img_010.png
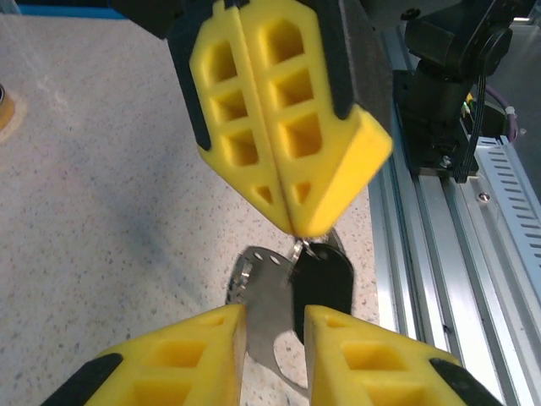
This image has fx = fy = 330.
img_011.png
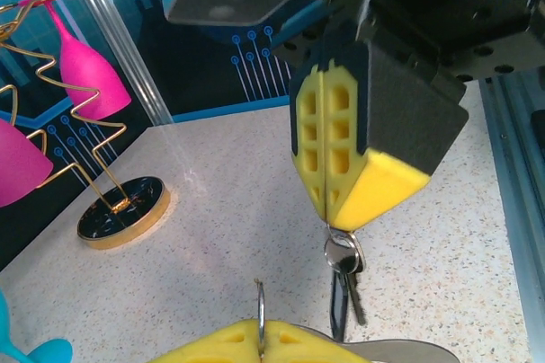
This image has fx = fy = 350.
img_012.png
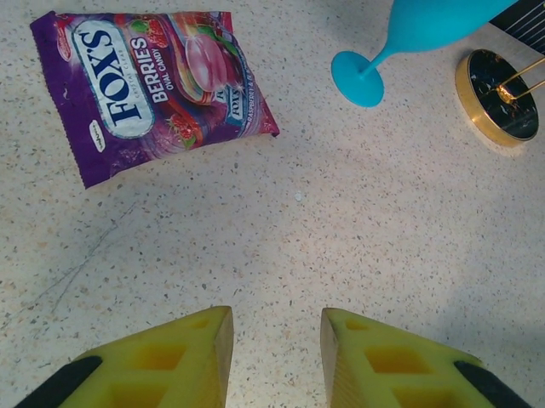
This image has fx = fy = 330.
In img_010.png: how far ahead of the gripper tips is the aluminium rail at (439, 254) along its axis About 171 millimeters.
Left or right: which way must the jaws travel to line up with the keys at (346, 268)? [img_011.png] Right.
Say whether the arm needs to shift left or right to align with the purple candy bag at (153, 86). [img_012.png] Left.
